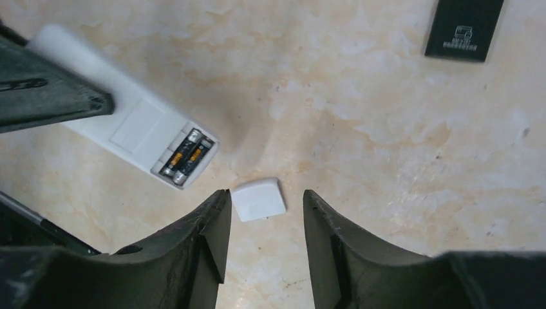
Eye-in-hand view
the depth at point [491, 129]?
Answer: About 20.9 centimetres
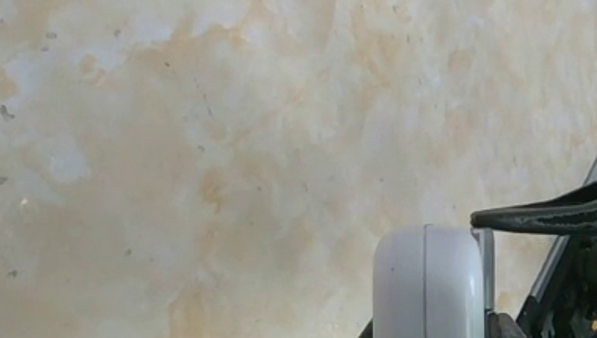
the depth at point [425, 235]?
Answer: About 10.4 centimetres
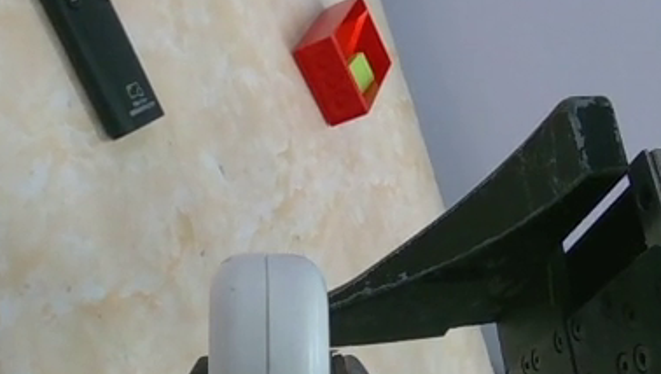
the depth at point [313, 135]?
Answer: About 55.9 centimetres
